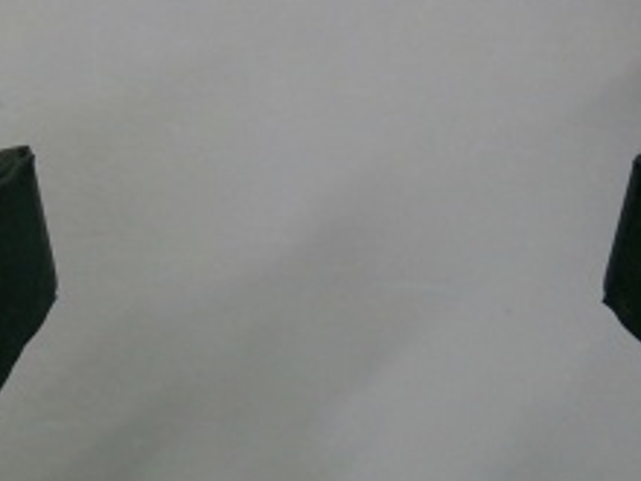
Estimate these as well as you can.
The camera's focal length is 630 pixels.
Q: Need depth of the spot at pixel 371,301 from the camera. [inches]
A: about 6.9 in
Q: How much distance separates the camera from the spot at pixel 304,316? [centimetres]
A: about 16.9 cm
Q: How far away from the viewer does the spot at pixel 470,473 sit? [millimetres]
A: about 159 mm
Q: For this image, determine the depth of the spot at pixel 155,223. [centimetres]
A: about 17.2 cm
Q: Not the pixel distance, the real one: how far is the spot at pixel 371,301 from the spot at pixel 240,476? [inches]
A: about 2.3 in
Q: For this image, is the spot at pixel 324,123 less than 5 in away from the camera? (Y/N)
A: N
